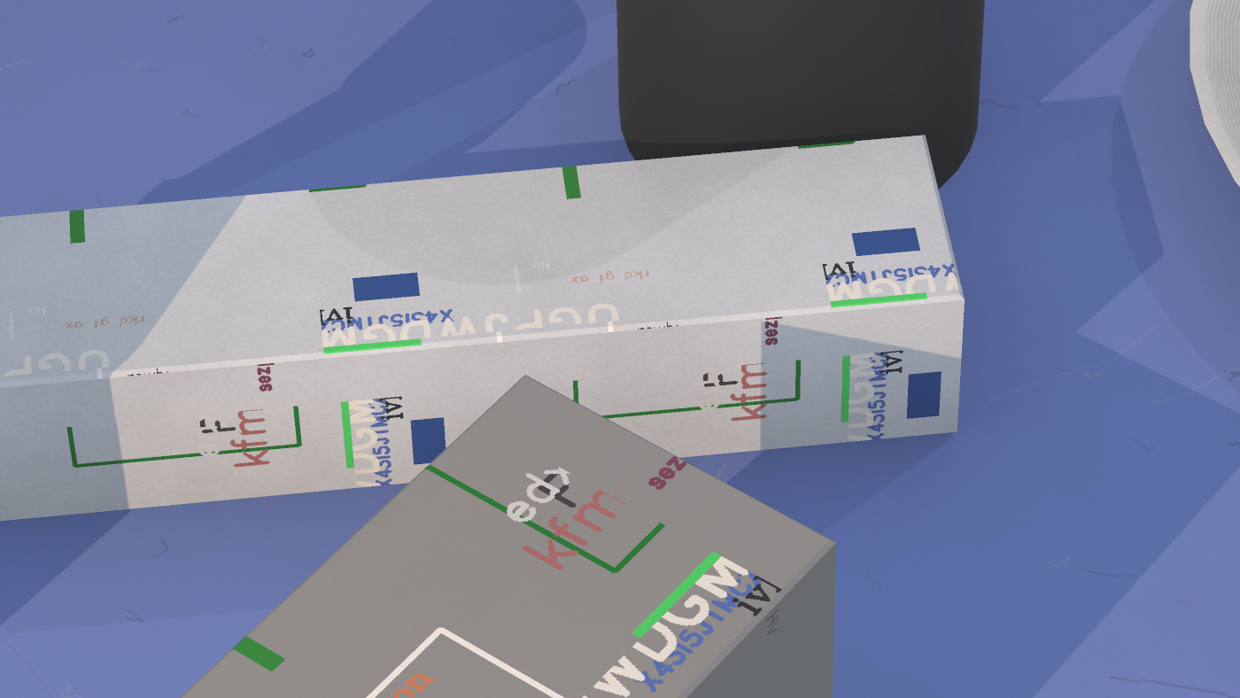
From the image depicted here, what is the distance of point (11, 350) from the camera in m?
0.79

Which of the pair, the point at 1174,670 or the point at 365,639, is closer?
the point at 365,639

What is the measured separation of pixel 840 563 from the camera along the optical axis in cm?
80.1

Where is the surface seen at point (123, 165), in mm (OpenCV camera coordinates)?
(-100, -37, 880)

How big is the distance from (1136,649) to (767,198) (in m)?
0.11

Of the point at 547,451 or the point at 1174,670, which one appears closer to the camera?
the point at 547,451

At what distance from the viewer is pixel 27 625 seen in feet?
2.60

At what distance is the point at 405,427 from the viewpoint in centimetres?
80.6

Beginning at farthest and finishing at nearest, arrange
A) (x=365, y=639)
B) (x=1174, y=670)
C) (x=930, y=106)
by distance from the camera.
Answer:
(x=930, y=106), (x=1174, y=670), (x=365, y=639)

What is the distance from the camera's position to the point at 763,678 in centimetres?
71.0

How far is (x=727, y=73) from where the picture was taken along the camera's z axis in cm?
83.7

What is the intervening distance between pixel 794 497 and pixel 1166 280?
0.09m

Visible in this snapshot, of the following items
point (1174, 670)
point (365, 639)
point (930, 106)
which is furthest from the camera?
point (930, 106)

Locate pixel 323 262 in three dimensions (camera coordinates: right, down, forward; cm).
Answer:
(-5.5, -1.6, 80.7)

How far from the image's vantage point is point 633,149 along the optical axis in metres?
0.88

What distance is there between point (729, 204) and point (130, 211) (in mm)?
112

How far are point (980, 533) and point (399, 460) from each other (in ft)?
0.35

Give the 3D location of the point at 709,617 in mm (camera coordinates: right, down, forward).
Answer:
(14, 43, 698)

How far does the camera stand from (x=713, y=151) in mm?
854

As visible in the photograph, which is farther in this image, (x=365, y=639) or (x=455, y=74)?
(x=455, y=74)

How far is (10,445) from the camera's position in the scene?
0.80m

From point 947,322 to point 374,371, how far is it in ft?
0.34
